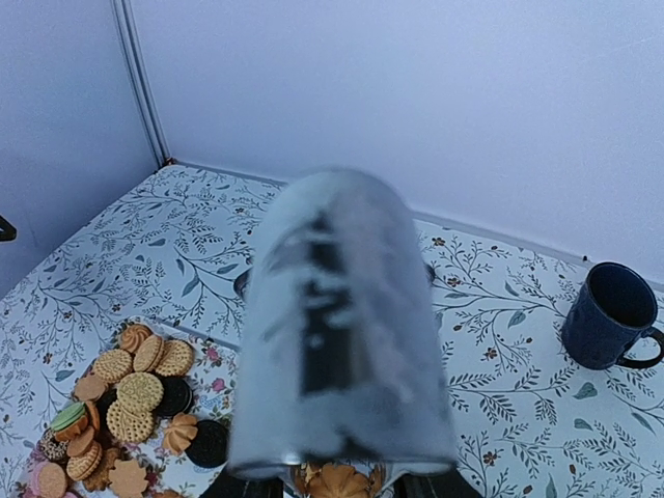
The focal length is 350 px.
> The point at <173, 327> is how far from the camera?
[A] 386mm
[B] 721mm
A
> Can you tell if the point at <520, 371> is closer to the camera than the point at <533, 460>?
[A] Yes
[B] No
B
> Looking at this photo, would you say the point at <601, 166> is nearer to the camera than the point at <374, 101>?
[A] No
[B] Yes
B
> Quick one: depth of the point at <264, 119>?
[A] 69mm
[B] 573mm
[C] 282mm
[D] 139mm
B
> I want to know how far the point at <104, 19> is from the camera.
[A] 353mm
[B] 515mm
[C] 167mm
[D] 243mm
B
